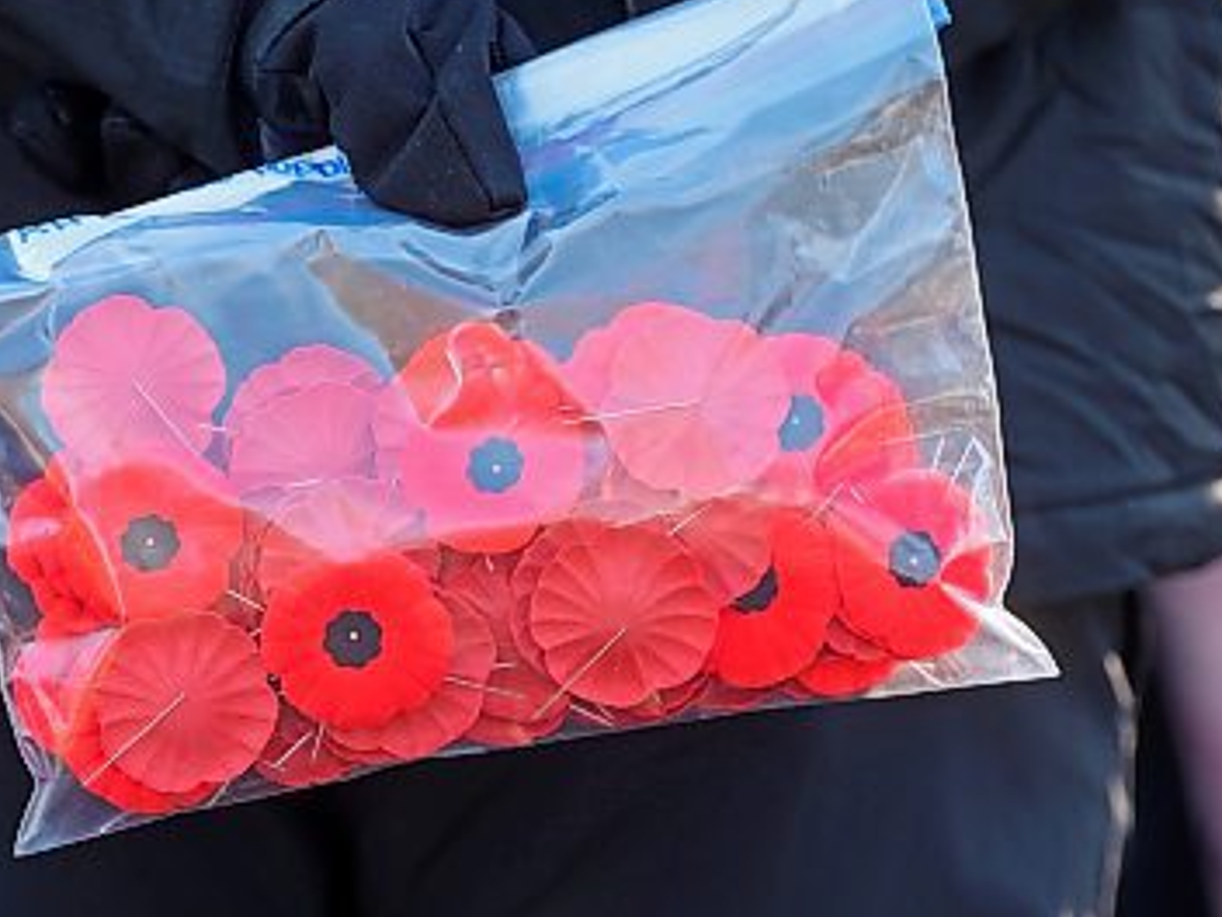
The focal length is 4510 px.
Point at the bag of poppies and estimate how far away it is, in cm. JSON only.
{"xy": [501, 428], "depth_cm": 111.5}
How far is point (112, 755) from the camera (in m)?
1.12
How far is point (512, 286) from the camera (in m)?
1.13
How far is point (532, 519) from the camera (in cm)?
110.8
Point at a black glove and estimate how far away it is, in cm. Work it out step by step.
Pixel: (400, 92)
Edge pixels: (300, 19), (525, 189)
Size in pixels = √((525 - 300)² + (189 - 19)²) = 282 px
Real size ≈ 7.1 cm
Depth = focal length · real size / size in pixels = 4510 · 7.1 / 282 = 113.5 cm
